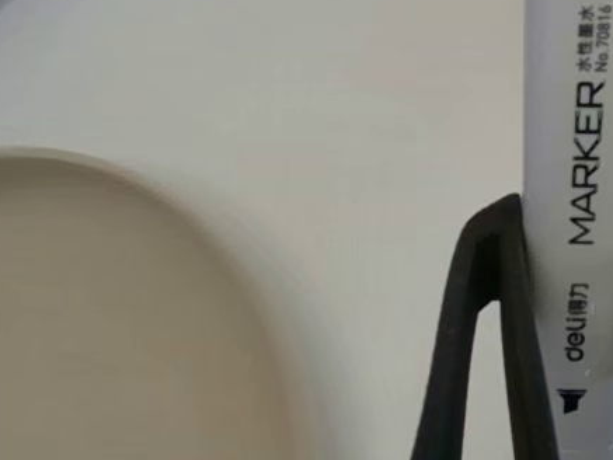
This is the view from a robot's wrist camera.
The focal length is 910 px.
<question>How far back from the lens is the marker?</question>
<answer>around 3.7 inches</answer>
<question>Not the pixel distance, the real one: how far is the point at 166,63 from the point at 90,62?</question>
<answer>around 1.2 inches</answer>
